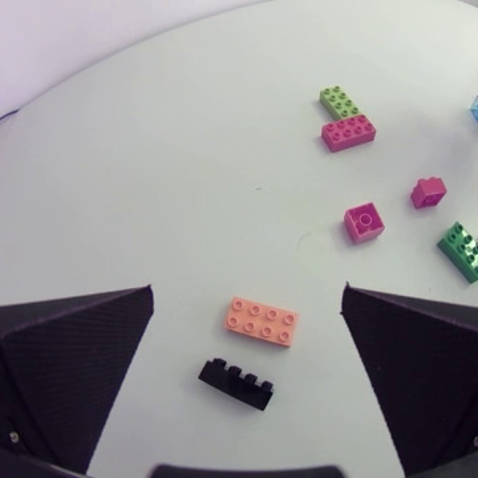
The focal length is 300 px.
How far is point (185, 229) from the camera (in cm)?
33.2
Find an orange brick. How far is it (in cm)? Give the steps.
Location: (266, 323)
Opposite edges: (227, 312), (294, 330)
Span in the image = sqrt((294 - 227)^2 + (330 - 312)^2) = 69 px
Real span: about 6.2 cm
Distance = focal length * real span / span in the image = 300 * 6.2 / 69 = 27.0 cm
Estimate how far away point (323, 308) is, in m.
0.273
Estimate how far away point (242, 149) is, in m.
0.373
